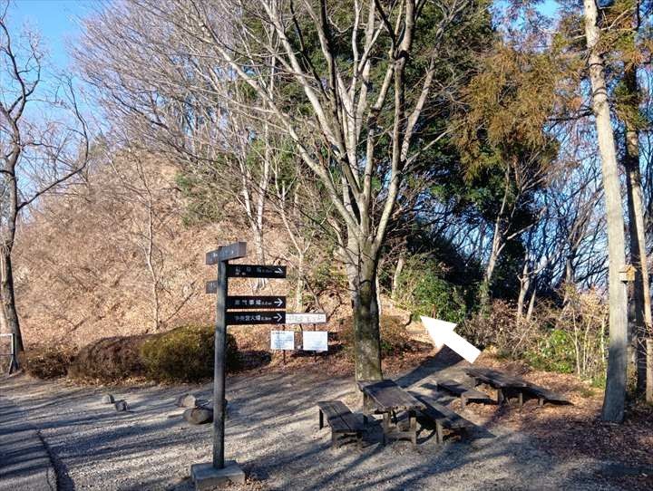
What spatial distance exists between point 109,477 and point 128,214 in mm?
22125

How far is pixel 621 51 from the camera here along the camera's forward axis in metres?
8.88

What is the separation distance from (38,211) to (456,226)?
1996cm

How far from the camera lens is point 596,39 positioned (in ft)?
29.0

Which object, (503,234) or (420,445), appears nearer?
(420,445)

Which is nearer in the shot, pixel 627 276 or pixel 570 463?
pixel 570 463

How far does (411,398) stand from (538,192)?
14601 millimetres

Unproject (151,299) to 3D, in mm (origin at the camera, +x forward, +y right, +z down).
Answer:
(22641, -6689, 2057)

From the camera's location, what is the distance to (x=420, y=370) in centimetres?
1307

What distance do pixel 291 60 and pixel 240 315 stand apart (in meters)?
5.80

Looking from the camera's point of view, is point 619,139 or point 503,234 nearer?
point 619,139

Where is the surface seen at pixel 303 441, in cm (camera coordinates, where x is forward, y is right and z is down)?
(773, -30, 256)

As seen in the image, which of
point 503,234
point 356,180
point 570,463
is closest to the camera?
point 570,463

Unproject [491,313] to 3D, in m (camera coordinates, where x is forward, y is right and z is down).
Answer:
(16.27, 4.51, 1.88)

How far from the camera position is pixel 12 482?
19.8ft

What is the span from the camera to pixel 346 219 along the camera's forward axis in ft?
32.7

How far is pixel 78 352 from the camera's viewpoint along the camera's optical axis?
14750mm

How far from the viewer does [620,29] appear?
28.6 feet

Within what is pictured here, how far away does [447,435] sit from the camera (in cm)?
747

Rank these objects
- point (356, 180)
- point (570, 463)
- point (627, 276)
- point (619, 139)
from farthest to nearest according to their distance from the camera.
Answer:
point (619, 139) > point (356, 180) > point (627, 276) > point (570, 463)

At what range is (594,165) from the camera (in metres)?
20.4

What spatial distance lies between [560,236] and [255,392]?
585 inches

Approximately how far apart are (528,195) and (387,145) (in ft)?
18.4
